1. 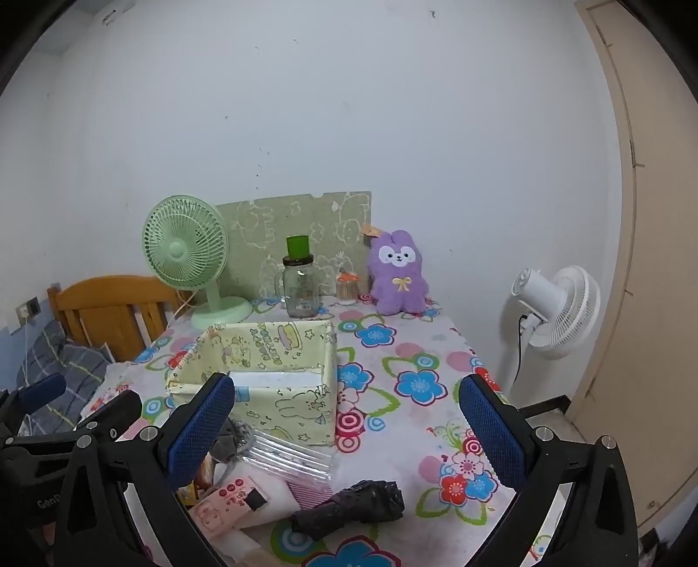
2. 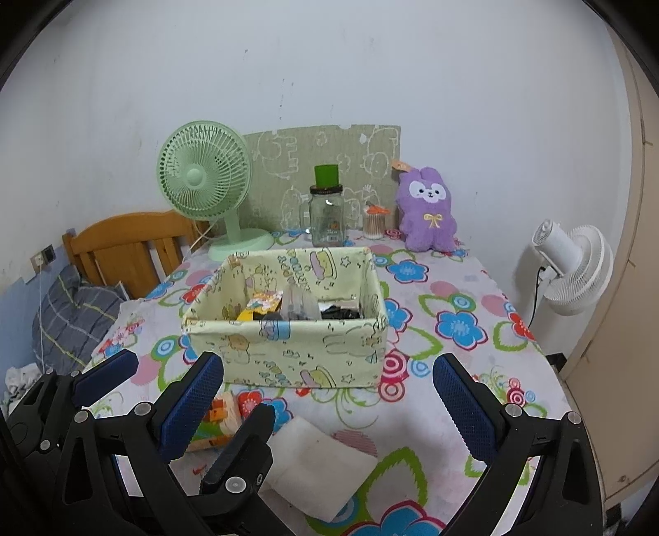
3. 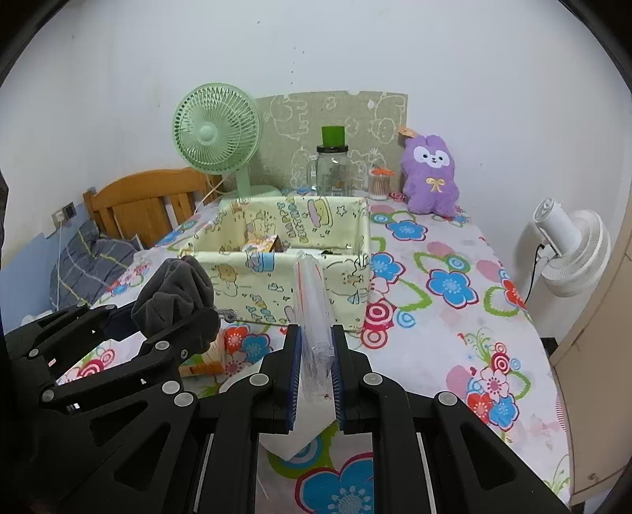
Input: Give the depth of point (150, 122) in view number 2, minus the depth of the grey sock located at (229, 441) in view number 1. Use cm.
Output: 29.9cm
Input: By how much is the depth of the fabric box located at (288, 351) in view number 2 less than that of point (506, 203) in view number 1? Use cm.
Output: 44.2cm
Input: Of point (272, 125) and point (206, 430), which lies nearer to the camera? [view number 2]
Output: Point (206, 430)
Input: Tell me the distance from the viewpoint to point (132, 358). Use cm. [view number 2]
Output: 12.7cm
